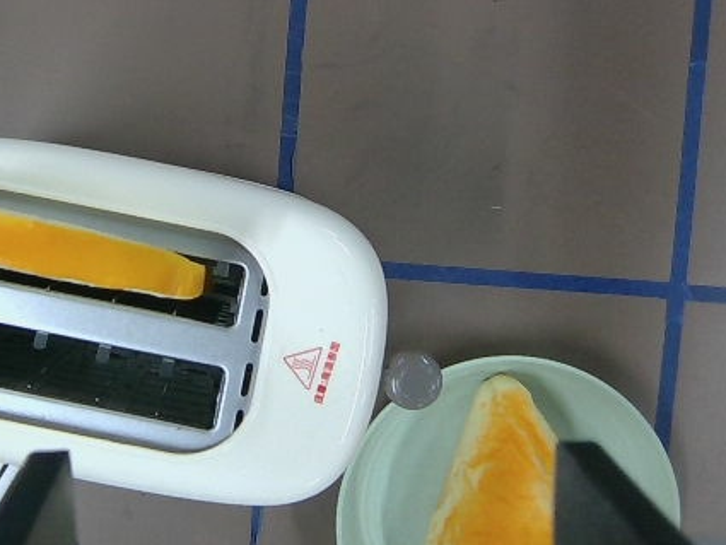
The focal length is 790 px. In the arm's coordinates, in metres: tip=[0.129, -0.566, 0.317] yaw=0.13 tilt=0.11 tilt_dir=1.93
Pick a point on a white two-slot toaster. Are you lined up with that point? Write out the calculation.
White two-slot toaster: pixel (233, 397)
Going straight down, the gripper lands at: (292, 329)
Offset right in the picture ≈ -0.025 m
Offset up in the picture ≈ -0.027 m
Picture right, in the arm's axes = (cos(yaw), sin(yaw)) = (cos(0.13), sin(0.13)) = (0.992, 0.130)
Picture up, in the arm's axes = (-sin(yaw), cos(yaw)) = (-0.130, 0.992)
Move = offset right × picture right + offset up × picture up = -0.025 × (0.992, 0.130) + (-0.027) × (-0.130, 0.992) = (-0.021, -0.030) m
Goal = tip + move = (0.129, -0.566) + (-0.021, -0.030) = (0.108, -0.596) m
Length of the move = √((-0.021)² + (-0.030)²) = 0.037 m
Lined up (within 0.02 m)? 0.037 ≥ 0.02, so no
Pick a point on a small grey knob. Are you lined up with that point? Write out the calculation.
Small grey knob: pixel (410, 376)
Going straight down, the gripper lands at: (292, 329)
Offset right in the picture ≈ 0.048 m
Offset up in the picture ≈ -0.022 m
Picture right, in the arm's axes = (cos(yaw), sin(yaw)) = (cos(0.13), sin(0.13)) = (0.992, 0.130)
Picture up, in the arm's axes = (-sin(yaw), cos(yaw)) = (-0.130, 0.992)
Move = offset right × picture right + offset up × picture up = 0.048 × (0.992, 0.130) + (-0.022) × (-0.130, 0.992) = (0.050, -0.016) m
Goal = tip + move = (0.129, -0.566) + (0.050, -0.016) = (0.179, -0.582) m
Length of the move = √(0.050² + (-0.016)²) = 0.052 m
Lined up (within 0.02 m)? 0.052 ≥ 0.02, so no
